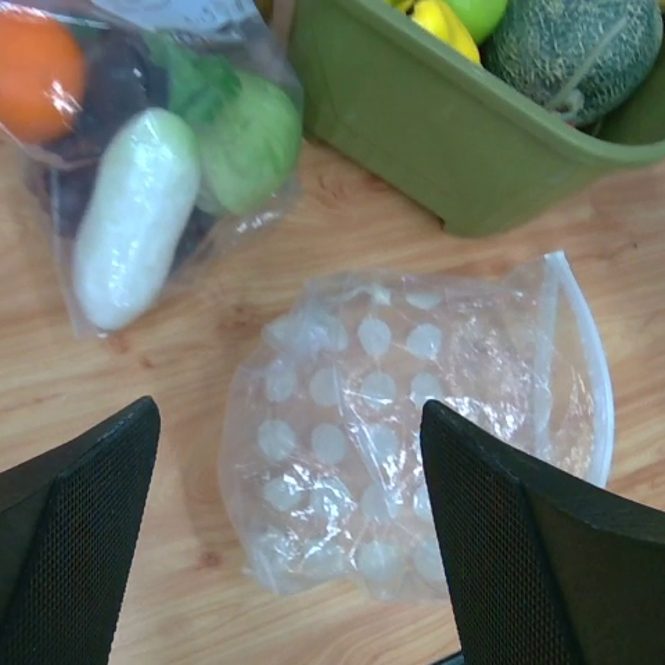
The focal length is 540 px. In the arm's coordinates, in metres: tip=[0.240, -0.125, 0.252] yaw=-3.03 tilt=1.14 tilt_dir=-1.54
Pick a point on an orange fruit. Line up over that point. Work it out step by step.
Orange fruit: pixel (29, 75)
Spot straight below the gripper: (234, 453)
Error right in the picture ≈ -0.128 m
Error up in the picture ≈ 0.197 m
Picture right, in the arm's axes = (cos(yaw), sin(yaw)) = (cos(-3.03), sin(-3.03)) = (-0.994, -0.111)
Picture up, in the arm's axes = (-sin(yaw), cos(yaw)) = (0.111, -0.994)
Move = error right × picture right + error up × picture up = -0.128 × (-0.994, -0.111) + 0.197 × (0.111, -0.994) = (0.149, -0.182) m
Goal = tip + move = (0.240, -0.125) + (0.149, -0.182) = (0.389, -0.307) m
Length of the move = √(0.149² + (-0.182)²) = 0.235 m
Lined up before moving (within 0.02 m)? 0.235 ≥ 0.02, so no
